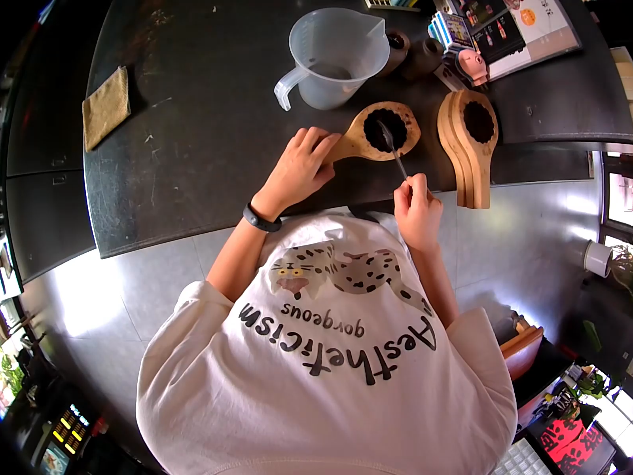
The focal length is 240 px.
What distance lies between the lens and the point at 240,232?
34.9 cm

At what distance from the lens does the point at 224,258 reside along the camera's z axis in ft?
1.150

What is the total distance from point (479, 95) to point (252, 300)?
0.478m

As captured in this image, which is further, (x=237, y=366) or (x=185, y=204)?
(x=185, y=204)

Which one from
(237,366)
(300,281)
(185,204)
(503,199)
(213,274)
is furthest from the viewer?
(503,199)

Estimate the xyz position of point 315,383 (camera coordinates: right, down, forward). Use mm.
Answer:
(-2, 111, 161)

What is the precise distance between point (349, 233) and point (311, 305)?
158mm

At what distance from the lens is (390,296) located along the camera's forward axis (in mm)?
252

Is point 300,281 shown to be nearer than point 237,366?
No

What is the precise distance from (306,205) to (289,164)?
12.6 cm

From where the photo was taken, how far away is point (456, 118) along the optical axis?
0.321 meters

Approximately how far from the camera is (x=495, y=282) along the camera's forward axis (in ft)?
5.308

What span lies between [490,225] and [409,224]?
1.575 m

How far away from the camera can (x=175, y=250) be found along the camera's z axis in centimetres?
129.2

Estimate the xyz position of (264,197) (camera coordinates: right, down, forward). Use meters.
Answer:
(-0.075, -0.058, 0.341)

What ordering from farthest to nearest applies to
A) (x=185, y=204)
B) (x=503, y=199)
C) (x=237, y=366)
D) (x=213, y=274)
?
(x=503, y=199) → (x=185, y=204) → (x=213, y=274) → (x=237, y=366)

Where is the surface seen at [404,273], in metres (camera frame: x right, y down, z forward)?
(0.107, 0.044, 0.281)

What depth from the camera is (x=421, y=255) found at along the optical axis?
34.8 cm

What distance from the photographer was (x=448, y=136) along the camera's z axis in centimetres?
35.5

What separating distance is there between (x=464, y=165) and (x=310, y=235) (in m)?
0.305

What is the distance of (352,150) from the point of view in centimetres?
36.4

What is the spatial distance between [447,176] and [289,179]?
0.316m

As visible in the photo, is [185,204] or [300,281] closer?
[300,281]
